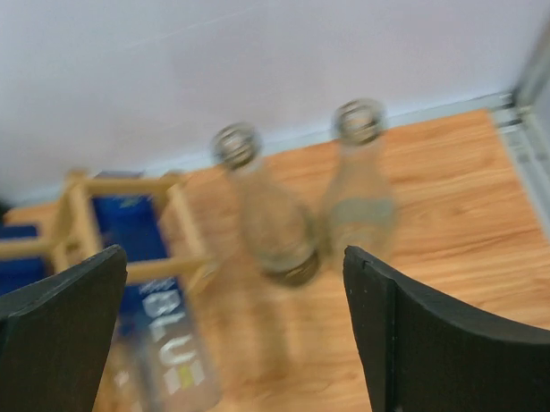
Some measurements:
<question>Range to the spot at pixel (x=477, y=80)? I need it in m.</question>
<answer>About 0.573 m from the camera.</answer>
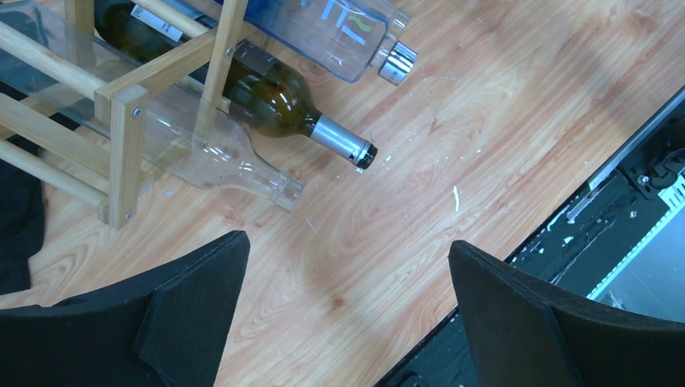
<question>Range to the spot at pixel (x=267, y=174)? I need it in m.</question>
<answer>About 0.289 m from the camera.</answer>
